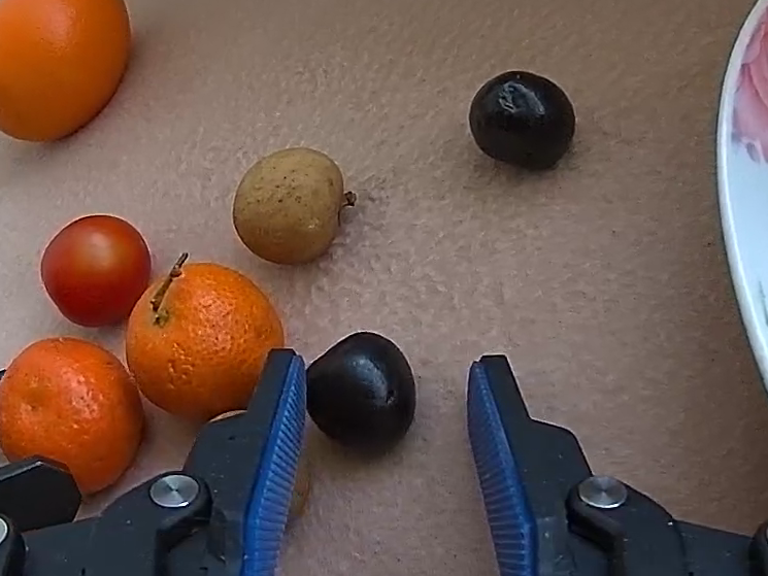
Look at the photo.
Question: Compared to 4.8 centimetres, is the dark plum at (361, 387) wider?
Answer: No.

